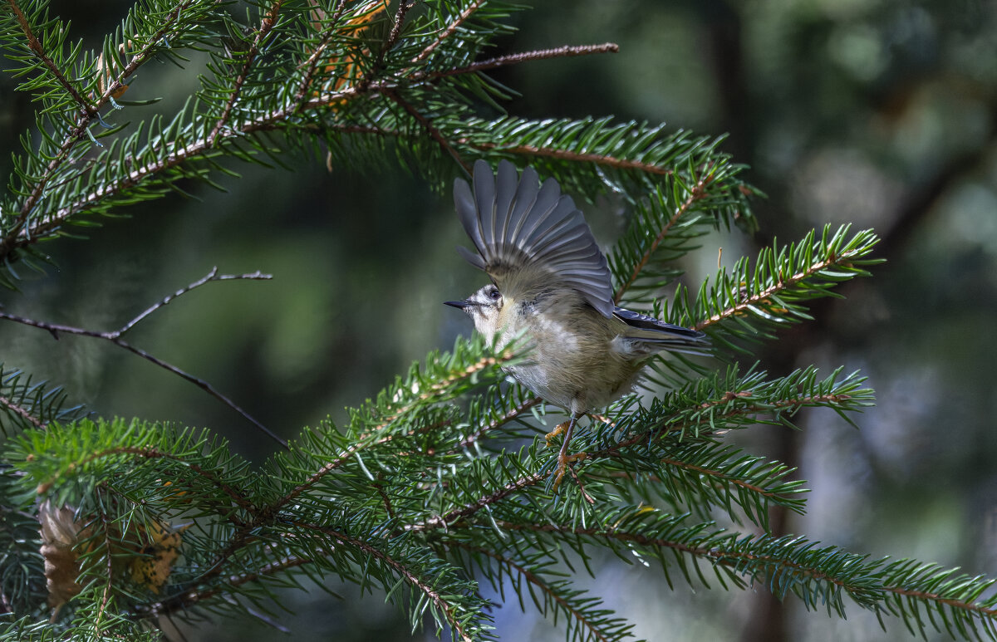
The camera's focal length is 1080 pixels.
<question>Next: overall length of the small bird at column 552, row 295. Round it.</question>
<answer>Approximately 3 in.</answer>
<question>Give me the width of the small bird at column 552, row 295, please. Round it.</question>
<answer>2 in, roughly.</answer>
